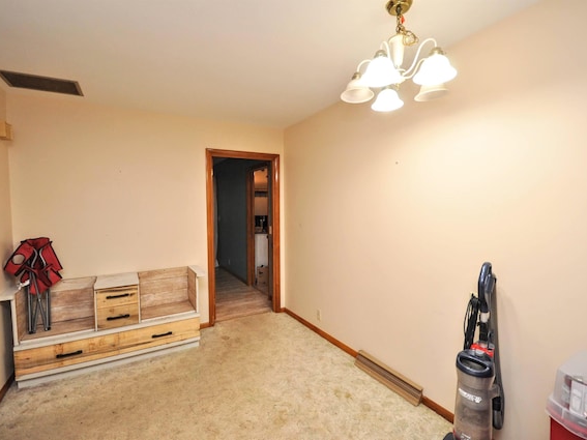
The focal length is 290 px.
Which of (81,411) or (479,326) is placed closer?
(479,326)

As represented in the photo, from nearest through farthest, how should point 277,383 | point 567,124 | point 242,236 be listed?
point 567,124
point 277,383
point 242,236

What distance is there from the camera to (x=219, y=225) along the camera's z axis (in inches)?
266

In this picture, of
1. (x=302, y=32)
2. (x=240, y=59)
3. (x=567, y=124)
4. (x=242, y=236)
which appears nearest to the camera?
(x=567, y=124)

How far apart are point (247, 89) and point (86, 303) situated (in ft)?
8.66

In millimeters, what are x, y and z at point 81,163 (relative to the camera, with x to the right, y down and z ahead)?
(-2157, -578, 2854)

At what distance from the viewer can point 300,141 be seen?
3579mm

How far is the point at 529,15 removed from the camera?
1541mm

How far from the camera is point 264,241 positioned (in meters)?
5.32

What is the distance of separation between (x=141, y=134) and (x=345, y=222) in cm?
241

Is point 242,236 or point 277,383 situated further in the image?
point 242,236

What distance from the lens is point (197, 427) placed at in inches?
76.7

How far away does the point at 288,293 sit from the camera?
399 cm

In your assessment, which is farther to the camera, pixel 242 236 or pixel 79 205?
pixel 242 236

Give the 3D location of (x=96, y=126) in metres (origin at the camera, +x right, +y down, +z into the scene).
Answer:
(-2.03, -0.96, 2.90)

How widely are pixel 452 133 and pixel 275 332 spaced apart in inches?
107

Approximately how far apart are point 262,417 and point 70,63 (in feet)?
9.52

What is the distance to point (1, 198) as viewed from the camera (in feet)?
7.84

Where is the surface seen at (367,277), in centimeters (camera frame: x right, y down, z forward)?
(68, 54, 268)

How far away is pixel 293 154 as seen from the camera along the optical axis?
3.75 m

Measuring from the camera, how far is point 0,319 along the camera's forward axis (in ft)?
7.34

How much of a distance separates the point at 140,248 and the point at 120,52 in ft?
6.58

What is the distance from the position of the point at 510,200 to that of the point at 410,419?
1.62m
